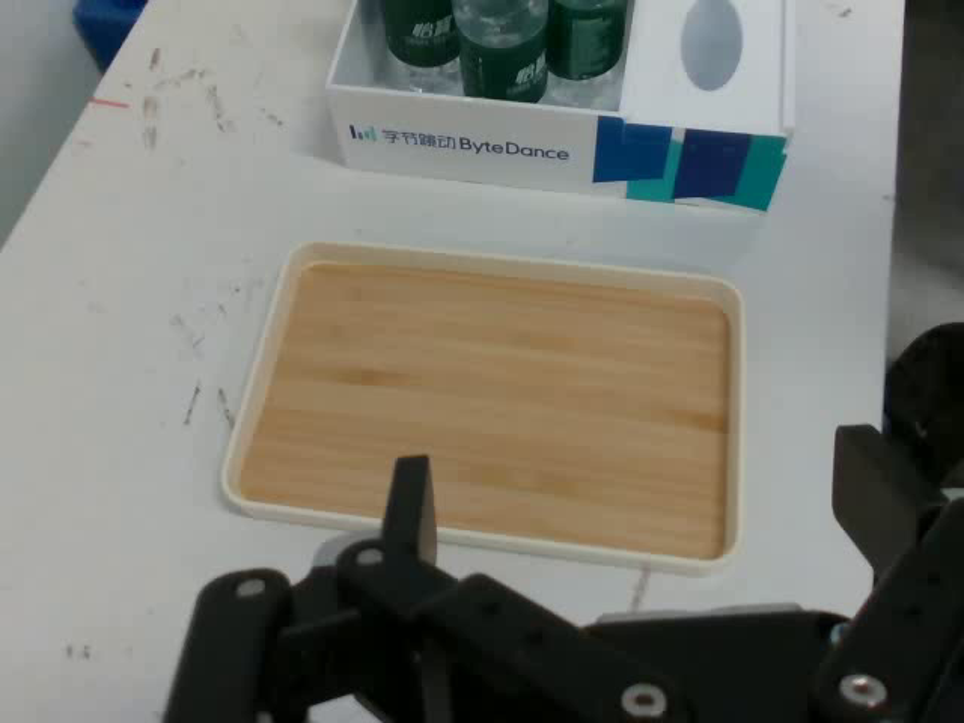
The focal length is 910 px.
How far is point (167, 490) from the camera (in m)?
0.55
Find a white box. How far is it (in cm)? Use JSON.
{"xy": [558, 143], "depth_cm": 60.4}
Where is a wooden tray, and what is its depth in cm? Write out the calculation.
Pixel: (490, 408)
Opposite edges: (250, 380), (736, 426)
Size in pixels = sqrt((736 - 250)^2 + (426 - 380)^2) = 488 px
Real size: about 29.9 cm
Distance from the camera = focal length * real size / size in pixels = 910 * 29.9 / 488 = 55.8 cm
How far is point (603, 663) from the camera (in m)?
0.10
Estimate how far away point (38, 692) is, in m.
0.50
